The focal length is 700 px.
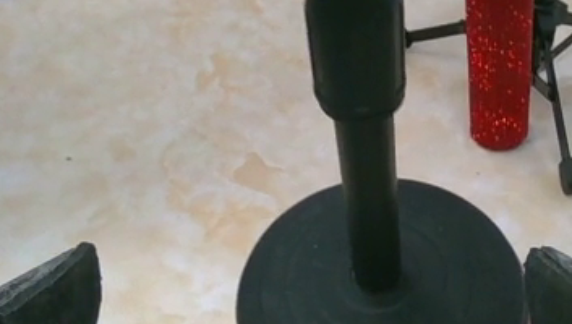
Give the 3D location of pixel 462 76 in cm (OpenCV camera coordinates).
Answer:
(13.5, -6.4, 52.5)

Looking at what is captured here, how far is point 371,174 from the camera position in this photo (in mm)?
208

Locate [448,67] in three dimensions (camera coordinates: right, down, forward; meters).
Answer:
(0.126, -0.073, 0.536)

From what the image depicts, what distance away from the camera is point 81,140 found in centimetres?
50.5

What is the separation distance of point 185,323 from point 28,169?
177 mm

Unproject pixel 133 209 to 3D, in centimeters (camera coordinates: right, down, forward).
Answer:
(-9.6, 3.0, 45.3)

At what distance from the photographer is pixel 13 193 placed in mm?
473

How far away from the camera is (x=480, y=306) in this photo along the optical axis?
9.74 inches

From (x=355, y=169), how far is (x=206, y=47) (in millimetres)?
389

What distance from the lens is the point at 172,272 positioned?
0.41m

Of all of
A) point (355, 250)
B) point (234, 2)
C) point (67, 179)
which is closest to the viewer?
point (355, 250)

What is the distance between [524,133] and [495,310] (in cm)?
24.0

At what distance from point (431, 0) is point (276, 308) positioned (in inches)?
16.35

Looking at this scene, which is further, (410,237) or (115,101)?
(115,101)

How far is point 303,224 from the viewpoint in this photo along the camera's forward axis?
0.28 metres

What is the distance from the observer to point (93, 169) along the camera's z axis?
1.588ft

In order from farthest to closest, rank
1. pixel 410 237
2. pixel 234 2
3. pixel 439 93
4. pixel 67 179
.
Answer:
pixel 234 2
pixel 439 93
pixel 67 179
pixel 410 237

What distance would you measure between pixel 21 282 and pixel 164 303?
0.923 ft

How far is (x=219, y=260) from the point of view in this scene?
0.42 meters

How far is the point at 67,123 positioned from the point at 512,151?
1.040 feet

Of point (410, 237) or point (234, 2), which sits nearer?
point (410, 237)

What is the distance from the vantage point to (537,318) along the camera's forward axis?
0.14 meters
